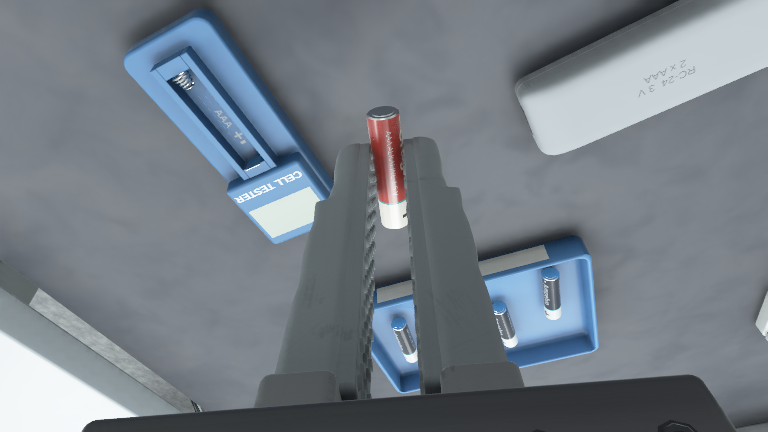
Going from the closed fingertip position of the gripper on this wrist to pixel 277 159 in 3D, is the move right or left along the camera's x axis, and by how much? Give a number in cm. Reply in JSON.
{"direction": "left", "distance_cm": 5.1}

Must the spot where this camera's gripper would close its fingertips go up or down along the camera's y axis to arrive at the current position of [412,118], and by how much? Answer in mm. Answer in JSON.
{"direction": "up", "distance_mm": 27}

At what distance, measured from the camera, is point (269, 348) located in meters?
0.350

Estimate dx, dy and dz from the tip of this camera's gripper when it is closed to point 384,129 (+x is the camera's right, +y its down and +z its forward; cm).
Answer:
(-0.2, -0.9, -1.6)

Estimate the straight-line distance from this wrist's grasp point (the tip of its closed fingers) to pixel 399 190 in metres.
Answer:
0.011

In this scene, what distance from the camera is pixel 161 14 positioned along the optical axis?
18.9 centimetres

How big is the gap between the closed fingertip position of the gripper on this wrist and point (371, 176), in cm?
2.4

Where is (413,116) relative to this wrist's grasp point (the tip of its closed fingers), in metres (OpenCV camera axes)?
(0.012, -0.028, 0.059)

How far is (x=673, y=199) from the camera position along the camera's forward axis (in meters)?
0.271

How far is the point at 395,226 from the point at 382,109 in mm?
42

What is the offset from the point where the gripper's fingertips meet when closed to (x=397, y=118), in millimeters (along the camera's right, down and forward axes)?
(2, -12, -15)

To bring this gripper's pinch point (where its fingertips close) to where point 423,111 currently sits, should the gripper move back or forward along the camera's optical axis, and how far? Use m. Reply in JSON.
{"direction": "forward", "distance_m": 0.057}

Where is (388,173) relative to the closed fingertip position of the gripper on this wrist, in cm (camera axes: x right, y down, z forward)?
(0.0, 0.4, -0.7)

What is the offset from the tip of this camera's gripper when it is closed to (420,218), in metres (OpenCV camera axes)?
(0.007, 0.019, -0.049)

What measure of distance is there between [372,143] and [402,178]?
0.65 inches

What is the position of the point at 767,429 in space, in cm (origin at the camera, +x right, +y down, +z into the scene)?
(37.9, 21.1, 47.7)

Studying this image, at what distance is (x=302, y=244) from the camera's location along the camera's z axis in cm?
28.0

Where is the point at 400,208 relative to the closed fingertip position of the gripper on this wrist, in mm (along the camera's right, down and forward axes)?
(4, 16, 2)

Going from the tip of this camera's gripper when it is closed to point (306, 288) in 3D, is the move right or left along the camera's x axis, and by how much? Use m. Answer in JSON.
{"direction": "left", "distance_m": 0.018}
